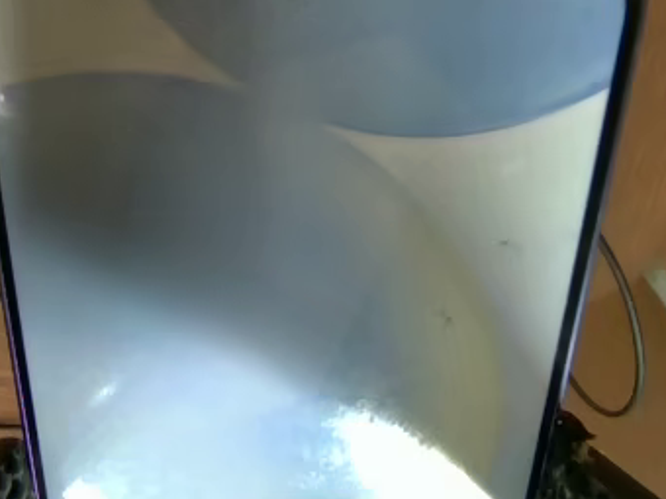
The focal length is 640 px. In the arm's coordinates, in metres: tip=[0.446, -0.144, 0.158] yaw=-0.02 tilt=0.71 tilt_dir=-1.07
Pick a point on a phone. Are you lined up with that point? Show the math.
Phone: pixel (298, 106)
Spot straight below the gripper: (251, 472)
Error right in the image ≈ 0.015 m
Error up in the image ≈ 0.048 m
Image right, in the arm's axes = (cos(yaw), sin(yaw)) = (cos(-0.02), sin(-0.02)) = (1.000, -0.020)
Image up, in the arm's axes = (-sin(yaw), cos(yaw)) = (0.020, 1.000)
Move = error right · image right + error up · image up = 0.015 · (1.000, -0.020) + 0.048 · (0.020, 1.000) = (0.016, 0.048) m
Goal = tip + move = (0.446, -0.144) + (0.016, 0.048) = (0.462, -0.096) m
Length of the move = √(0.016² + 0.048²) = 0.051 m
Lined up (within 0.02 m)? 0.051 ≥ 0.02, so no
